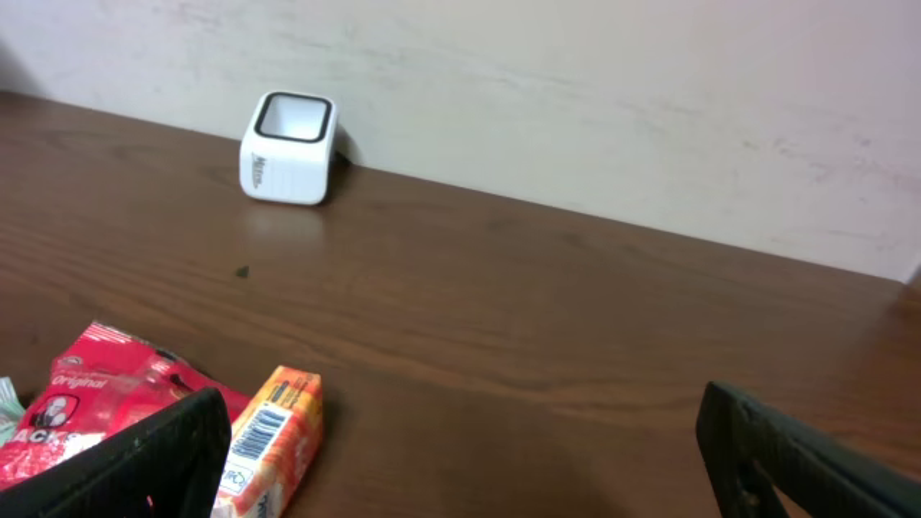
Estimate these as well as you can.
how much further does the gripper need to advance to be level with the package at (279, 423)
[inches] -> Roughly 3.6 inches.
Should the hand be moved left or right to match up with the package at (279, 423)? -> Easy: left.
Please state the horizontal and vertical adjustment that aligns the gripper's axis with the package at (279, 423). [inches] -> It's 3.2 inches left and 3.4 inches down.
